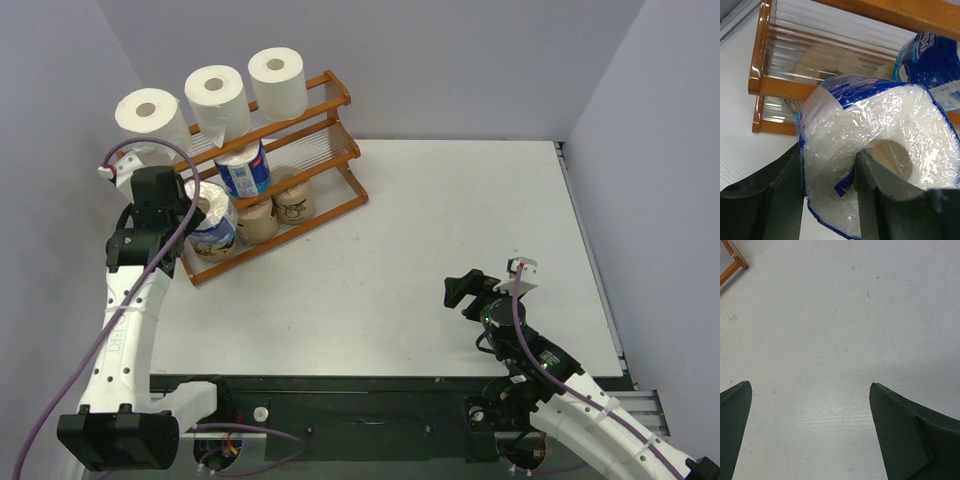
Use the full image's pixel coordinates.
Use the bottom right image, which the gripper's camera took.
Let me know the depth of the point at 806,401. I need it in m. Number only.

0.287

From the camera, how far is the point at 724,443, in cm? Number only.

9.8

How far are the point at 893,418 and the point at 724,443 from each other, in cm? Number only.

8.2

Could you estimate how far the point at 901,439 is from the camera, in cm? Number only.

10.0

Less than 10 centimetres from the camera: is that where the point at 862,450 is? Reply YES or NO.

NO

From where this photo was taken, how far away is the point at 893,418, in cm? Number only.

10.8

